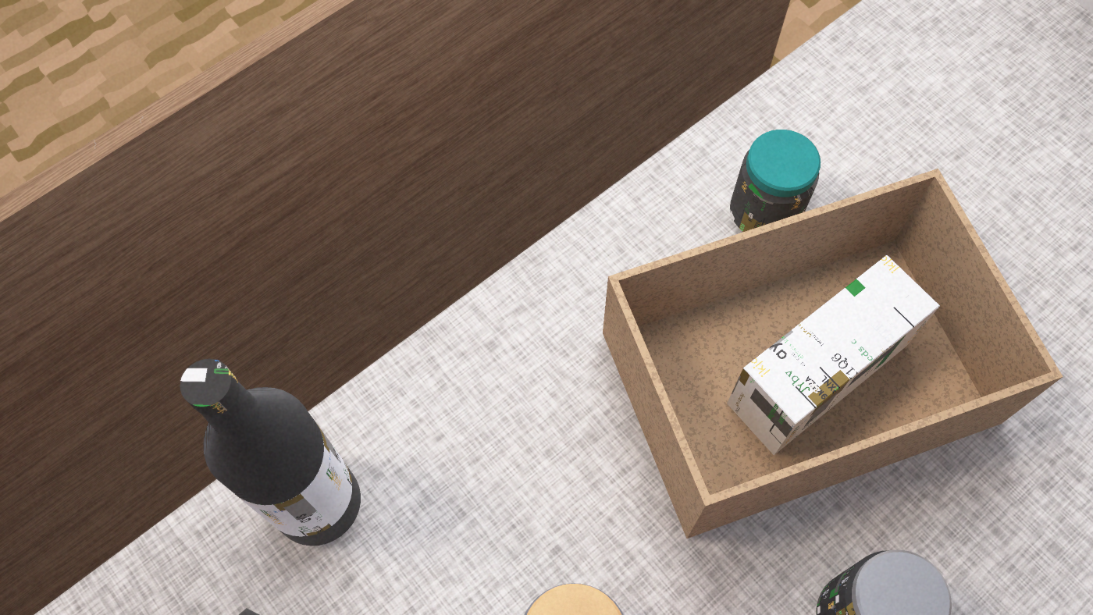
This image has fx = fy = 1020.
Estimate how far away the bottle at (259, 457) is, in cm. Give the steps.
Physical size ≈ 7.4 cm
Edges: (232, 491), (304, 405)
Size in pixels = √((304 - 232)² + (491 - 405)²) = 112 px
Depth = focal length × physical size / size in pixels = 1020 × 7.4 / 112 = 67.4 cm
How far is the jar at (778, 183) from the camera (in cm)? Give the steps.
Physical size ≈ 6.7 cm
Edges: (740, 172), (812, 194)
Size in pixels = √((812 - 740)² + (194 - 172)²) = 75 px
Depth = focal length × physical size / size in pixels = 1020 × 6.7 / 75 = 91.1 cm
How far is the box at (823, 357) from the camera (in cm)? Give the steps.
Physical size ≈ 18.4 cm
Edges: (745, 422), (914, 282)
Size in pixels = √((914 - 745)² + (422 - 282)²) = 219 px
Depth = focal length × physical size / size in pixels = 1020 × 18.4 / 219 = 85.7 cm
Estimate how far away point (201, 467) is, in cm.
132.4
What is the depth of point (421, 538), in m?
0.863
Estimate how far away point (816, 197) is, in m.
0.993
